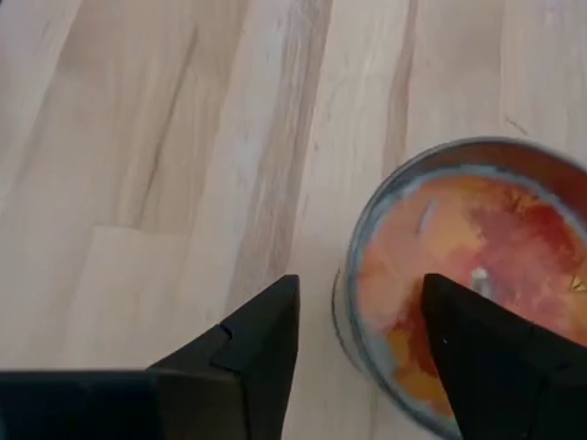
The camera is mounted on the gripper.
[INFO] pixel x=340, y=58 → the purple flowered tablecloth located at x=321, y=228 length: Not visible
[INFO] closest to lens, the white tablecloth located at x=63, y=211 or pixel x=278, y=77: Not in view
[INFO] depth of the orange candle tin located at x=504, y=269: 4.2 inches
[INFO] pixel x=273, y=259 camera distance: 6.9 inches
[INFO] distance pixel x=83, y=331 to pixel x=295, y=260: 3.7 inches
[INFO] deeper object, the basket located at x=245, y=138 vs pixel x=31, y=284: No basket visible
